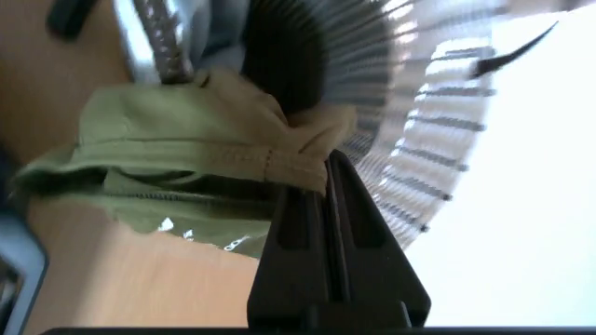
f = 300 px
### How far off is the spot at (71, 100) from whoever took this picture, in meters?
Looks like 0.478 m.

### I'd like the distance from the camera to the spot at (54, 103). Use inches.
Depth: 18.5 in.

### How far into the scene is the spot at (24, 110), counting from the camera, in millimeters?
The camera is 455 mm from the spot at (24, 110).

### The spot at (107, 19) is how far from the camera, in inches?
It's about 18.5 in away.

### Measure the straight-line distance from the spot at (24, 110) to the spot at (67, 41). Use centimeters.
Looks like 12.3 cm.

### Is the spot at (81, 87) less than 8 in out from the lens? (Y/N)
N

